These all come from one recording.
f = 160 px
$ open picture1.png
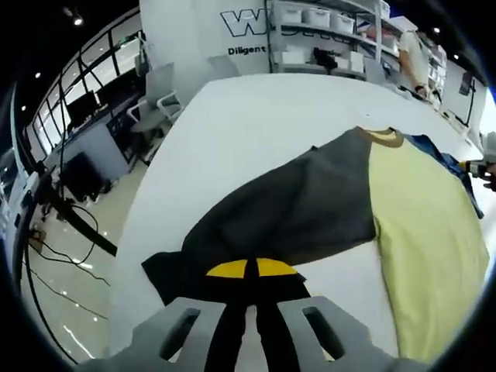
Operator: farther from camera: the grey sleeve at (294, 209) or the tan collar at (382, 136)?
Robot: I'd go with the tan collar.
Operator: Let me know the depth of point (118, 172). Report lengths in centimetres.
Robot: 138.4cm, roughly.
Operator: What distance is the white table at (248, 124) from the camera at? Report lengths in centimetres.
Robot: Close to 29.8cm.
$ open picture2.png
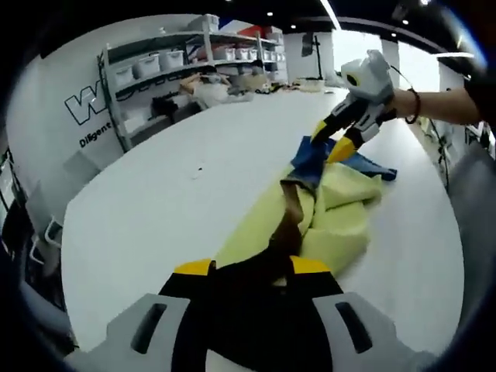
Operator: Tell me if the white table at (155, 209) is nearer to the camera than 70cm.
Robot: yes
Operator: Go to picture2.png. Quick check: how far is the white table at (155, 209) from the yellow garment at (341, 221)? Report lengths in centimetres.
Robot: Looks like 31.0cm.
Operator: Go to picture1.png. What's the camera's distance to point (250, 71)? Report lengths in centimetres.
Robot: 194.7cm or so.
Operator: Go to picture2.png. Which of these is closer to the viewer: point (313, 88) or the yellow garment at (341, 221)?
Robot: The yellow garment at (341, 221) is nearer the lens.
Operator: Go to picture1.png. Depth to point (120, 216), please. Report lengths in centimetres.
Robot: Its depth is about 110.3cm.
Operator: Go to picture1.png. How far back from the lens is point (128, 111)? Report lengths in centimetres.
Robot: Looks like 126.9cm.
